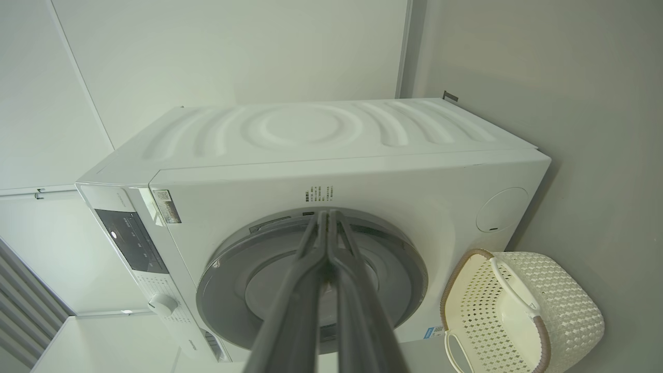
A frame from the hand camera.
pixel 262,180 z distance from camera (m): 0.321
